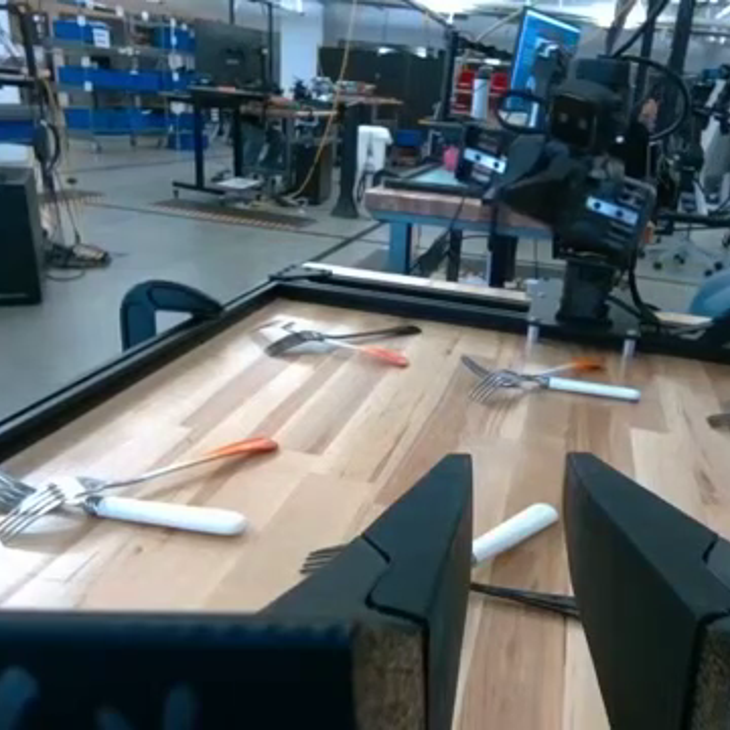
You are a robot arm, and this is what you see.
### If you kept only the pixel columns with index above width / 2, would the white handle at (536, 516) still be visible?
yes

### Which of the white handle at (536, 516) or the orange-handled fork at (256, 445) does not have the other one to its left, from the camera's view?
the orange-handled fork

